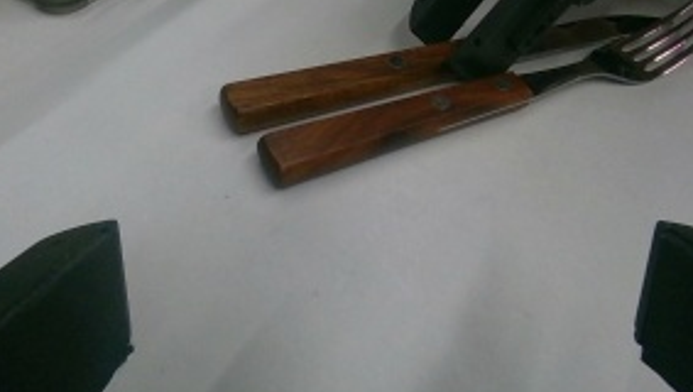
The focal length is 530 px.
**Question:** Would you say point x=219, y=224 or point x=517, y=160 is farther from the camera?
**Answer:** Point x=517, y=160.

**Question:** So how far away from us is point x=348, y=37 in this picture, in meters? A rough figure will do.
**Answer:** 0.21 m.

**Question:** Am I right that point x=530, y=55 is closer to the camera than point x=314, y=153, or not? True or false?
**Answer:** False.

